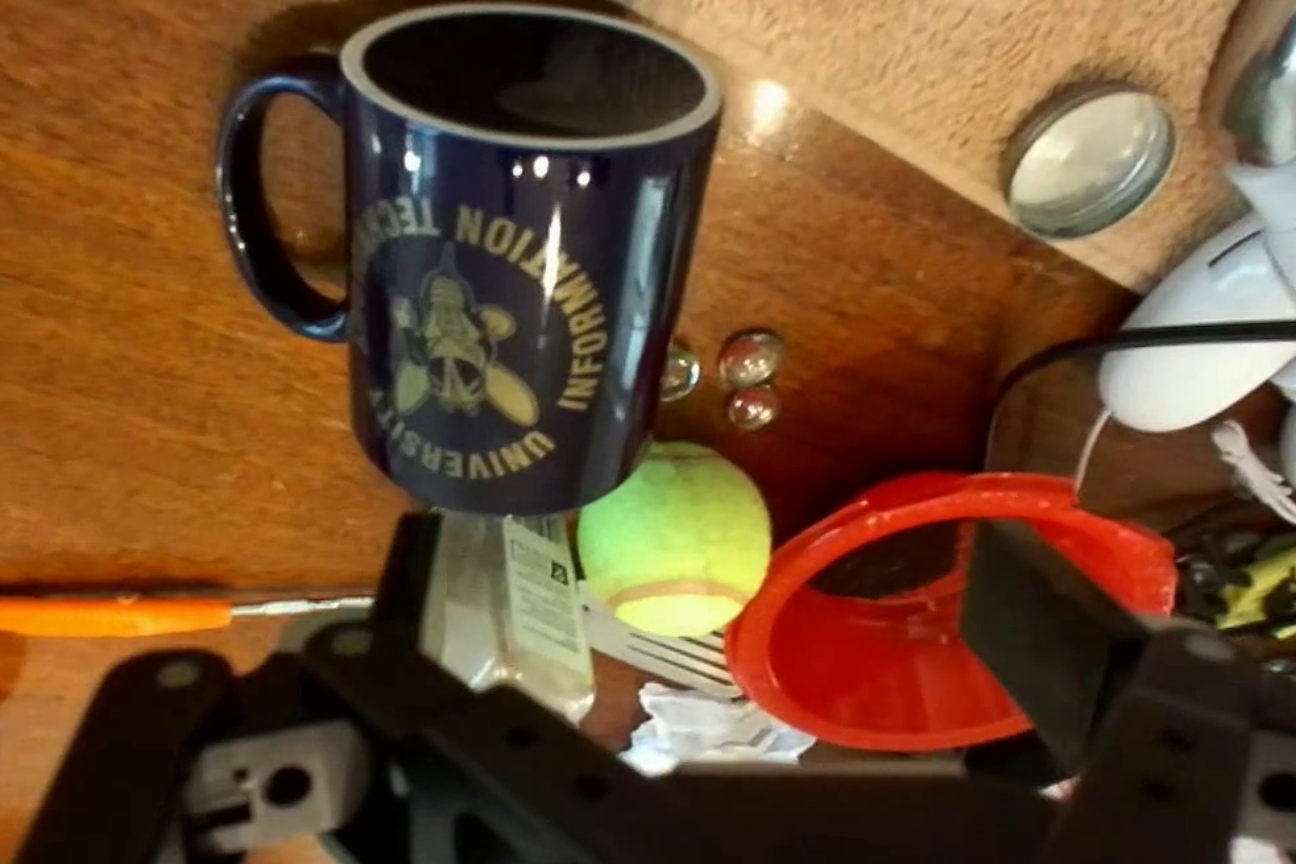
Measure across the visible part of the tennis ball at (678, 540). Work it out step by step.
Physical size ≈ 6.1 cm
Edges: (613, 612), (743, 471)
Size in the image = √((743 - 613)² + (612 - 471)²) = 192 px
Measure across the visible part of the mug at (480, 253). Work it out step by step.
Physical size ≈ 11.9 cm
Edges: (220, 201), (682, 294)
Size in the image = √((682 - 220)² + (294 - 201)²) = 471 px
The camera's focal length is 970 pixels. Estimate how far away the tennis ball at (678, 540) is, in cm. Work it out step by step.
Depth = focal length · physical size / size in the image = 970 · 6.1 / 192 = 30.8 cm
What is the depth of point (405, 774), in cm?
9.7
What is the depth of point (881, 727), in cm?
38.8
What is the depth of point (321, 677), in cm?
10.9
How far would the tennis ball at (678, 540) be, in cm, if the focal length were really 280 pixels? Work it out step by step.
Depth = focal length · physical size / size in the image = 280 · 6.1 / 192 = 8.9 cm
